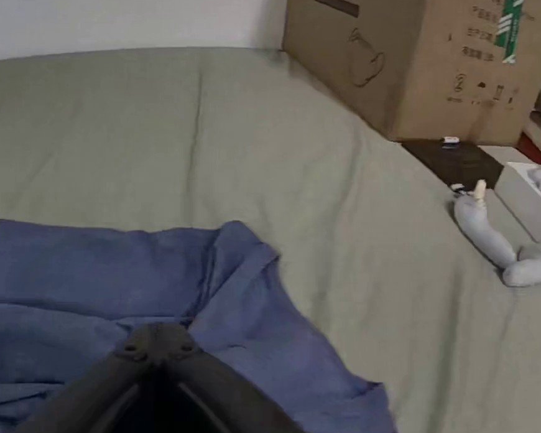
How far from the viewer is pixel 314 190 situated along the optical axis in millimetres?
502

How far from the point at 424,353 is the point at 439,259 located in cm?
15.3

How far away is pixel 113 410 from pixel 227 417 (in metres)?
0.025

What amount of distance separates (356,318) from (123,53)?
0.896 metres

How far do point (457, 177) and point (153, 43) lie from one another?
2.905 ft

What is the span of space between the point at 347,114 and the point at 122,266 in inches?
22.88

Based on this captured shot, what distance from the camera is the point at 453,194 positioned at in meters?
0.585

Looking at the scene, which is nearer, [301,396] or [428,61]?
[301,396]

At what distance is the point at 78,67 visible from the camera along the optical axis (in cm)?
73.3

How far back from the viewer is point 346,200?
501mm

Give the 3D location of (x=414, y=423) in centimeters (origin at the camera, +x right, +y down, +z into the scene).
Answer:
(14.3, 18.3, 27.9)

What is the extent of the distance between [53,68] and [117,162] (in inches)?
20.09

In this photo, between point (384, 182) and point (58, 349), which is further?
point (384, 182)

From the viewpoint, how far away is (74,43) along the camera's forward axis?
2.745 feet

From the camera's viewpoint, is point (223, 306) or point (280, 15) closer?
point (223, 306)

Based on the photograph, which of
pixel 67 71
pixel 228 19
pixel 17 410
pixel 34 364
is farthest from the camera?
pixel 228 19

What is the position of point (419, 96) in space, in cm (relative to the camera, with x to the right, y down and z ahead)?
(30.6, -22.1, 64.9)

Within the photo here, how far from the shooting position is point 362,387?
0.963 ft

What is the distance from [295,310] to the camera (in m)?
0.343

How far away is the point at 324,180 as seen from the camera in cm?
52.8

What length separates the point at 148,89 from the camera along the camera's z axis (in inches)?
26.44

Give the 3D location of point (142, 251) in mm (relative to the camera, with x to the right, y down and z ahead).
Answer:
(-130, 38, 349)

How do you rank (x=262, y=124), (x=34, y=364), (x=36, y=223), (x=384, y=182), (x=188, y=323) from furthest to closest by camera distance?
(x=262, y=124) → (x=384, y=182) → (x=36, y=223) → (x=188, y=323) → (x=34, y=364)
